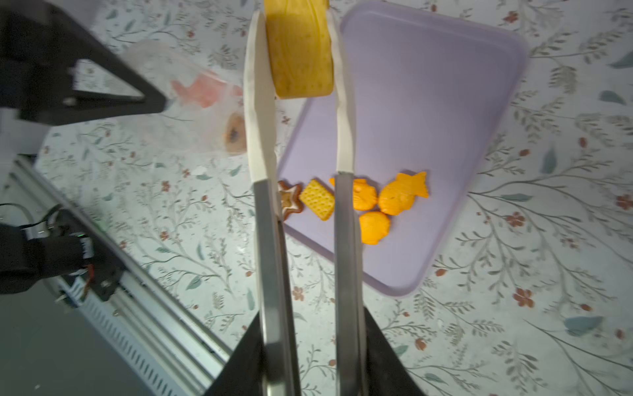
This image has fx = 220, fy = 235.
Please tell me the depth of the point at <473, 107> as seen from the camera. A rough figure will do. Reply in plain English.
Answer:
It's 26 cm away.
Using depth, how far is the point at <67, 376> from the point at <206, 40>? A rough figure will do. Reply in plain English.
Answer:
Roughly 62 cm.
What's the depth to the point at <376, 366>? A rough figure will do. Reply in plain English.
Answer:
Roughly 7 cm.
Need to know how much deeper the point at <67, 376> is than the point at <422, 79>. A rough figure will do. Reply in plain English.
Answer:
About 13 cm.
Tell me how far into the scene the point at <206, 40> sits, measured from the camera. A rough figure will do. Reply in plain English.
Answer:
Looks like 38 cm.
